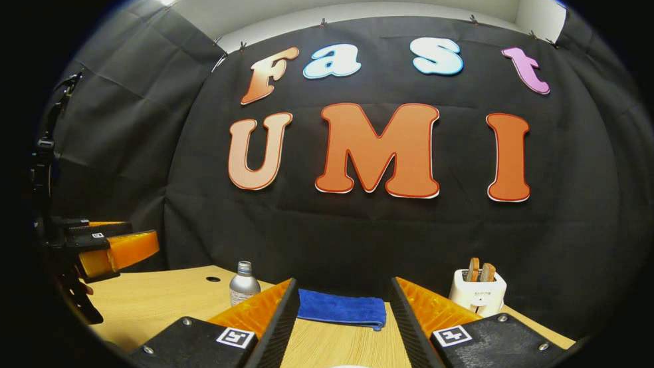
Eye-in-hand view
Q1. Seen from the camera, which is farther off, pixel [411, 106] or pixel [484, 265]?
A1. My answer is pixel [411, 106].

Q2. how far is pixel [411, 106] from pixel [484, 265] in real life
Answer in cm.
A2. Roughly 51.6 cm in a straight line.

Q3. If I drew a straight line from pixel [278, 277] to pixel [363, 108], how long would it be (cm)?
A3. Somewhere around 64.5 cm.

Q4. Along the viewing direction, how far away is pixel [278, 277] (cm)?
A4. Estimated at 61.6 cm.

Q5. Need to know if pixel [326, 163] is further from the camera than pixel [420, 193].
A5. yep

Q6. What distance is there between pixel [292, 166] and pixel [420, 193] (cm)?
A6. About 36.9 cm apart.

